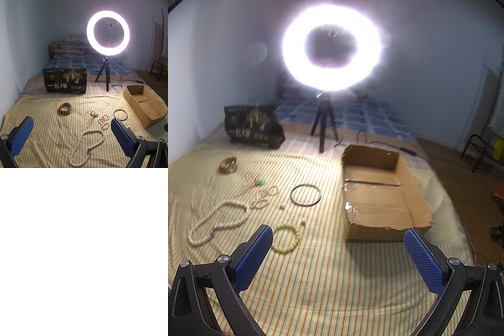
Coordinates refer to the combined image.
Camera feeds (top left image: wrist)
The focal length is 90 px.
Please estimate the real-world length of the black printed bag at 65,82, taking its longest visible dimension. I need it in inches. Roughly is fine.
9 inches
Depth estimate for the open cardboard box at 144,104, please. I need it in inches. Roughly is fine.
16 inches
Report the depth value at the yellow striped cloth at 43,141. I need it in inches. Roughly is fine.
12 inches
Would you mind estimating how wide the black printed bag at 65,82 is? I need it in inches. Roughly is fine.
5 inches
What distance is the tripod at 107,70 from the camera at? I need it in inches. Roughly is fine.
21 inches
